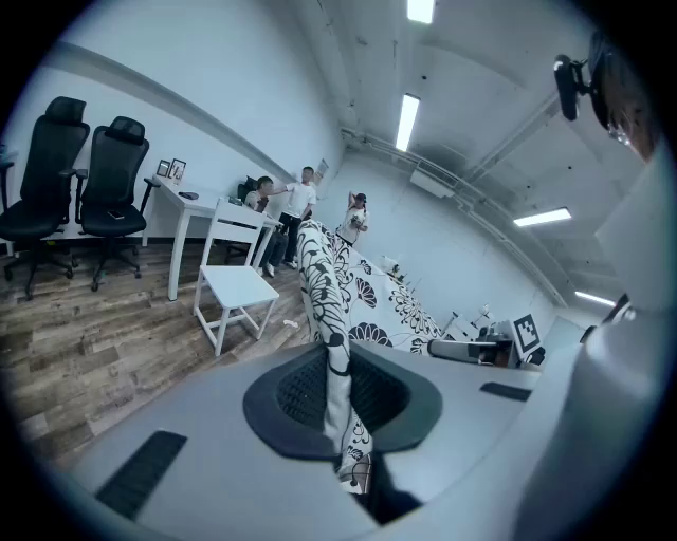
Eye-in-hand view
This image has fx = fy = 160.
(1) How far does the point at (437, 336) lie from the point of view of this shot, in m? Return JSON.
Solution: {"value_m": 0.237}
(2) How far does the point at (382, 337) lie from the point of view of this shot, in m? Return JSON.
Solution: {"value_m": 0.228}
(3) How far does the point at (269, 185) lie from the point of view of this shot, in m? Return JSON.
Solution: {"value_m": 1.840}
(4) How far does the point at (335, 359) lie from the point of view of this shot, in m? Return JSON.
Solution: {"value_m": 0.084}
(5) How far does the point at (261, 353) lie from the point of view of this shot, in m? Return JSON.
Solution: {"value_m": 1.052}
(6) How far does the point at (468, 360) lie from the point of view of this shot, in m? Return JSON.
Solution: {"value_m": 0.176}
